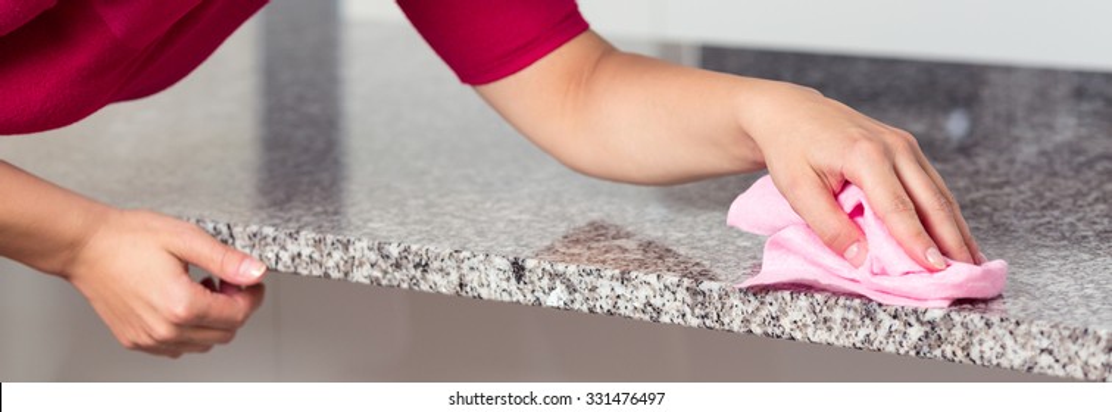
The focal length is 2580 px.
Tell me the distance from the camera to the folded cloth at (836, 271).
(A) 0.78 meters
(B) 2.61 meters
(C) 1.75 meters
(D) 1.17 meters
Answer:
(C)
Distance of the point at (442, 250) from the lens?
(A) 1.22 meters
(B) 1.91 meters
Answer:
(B)
What distance is the point at (1086, 345) from the camera at?
(A) 0.43 meters
(B) 0.84 meters
(C) 1.66 meters
(D) 3.26 meters
Answer:
(C)
Is it the point at (809, 214) or the point at (524, 65) that's farther from the camera?
(A) the point at (524, 65)
(B) the point at (809, 214)
Answer:
(A)
The folded cloth at (836, 271) from the point at (809, 214), distance?
(A) 0.03 meters
(B) 0.05 meters
Answer:
(B)
